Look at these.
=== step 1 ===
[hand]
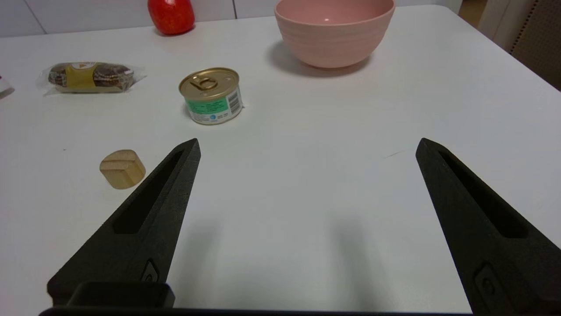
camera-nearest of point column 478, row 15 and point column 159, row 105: point column 159, row 105
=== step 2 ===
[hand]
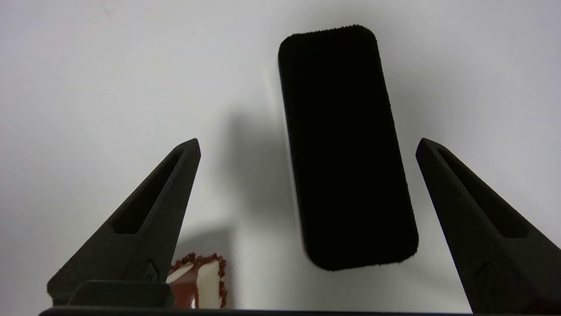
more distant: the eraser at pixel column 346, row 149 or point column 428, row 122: point column 428, row 122
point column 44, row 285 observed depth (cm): 17
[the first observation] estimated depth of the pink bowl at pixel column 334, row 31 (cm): 32
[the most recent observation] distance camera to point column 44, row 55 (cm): 20
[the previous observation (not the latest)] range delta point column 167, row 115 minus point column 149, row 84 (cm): -6
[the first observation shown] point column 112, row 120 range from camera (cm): 34
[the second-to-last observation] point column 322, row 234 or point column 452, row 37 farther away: point column 452, row 37
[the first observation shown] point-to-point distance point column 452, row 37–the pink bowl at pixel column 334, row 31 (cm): 24
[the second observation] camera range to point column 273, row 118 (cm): 18
